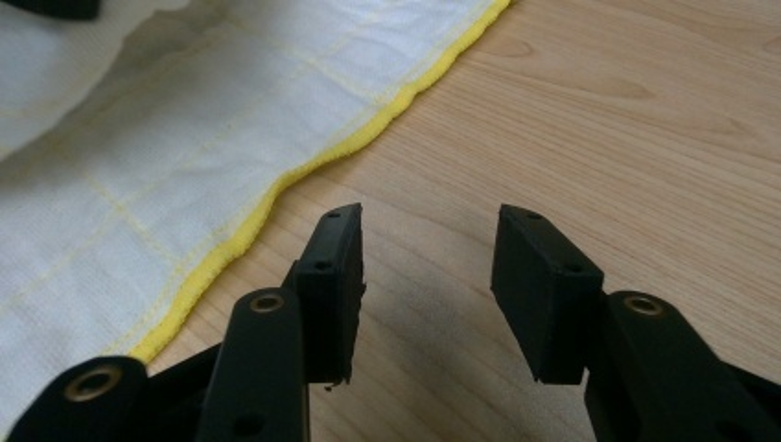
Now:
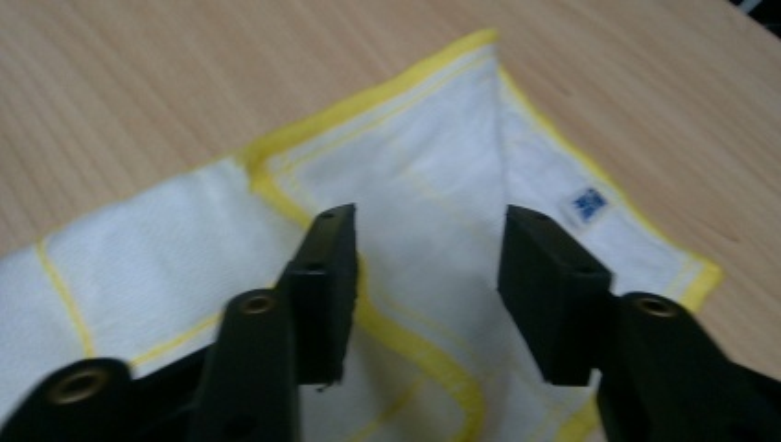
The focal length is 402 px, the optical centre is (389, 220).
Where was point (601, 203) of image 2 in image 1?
out of view
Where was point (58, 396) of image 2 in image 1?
on the gripper
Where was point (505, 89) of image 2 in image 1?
out of view
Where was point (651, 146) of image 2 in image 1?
out of view
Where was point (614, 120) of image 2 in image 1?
out of view
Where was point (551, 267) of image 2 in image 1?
on the gripper
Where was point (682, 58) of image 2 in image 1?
out of view
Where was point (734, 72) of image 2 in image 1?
out of view
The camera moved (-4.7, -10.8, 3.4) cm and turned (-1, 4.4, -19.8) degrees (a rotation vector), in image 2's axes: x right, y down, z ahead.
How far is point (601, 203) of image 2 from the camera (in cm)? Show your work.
Same point in image 1: out of view, so can't triangulate
Depth by eye ≈ 16.3 cm
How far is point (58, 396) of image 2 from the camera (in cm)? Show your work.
Same point in image 1: it moves with the camera, so can't triangulate
Depth by eye ≈ 5.0 cm
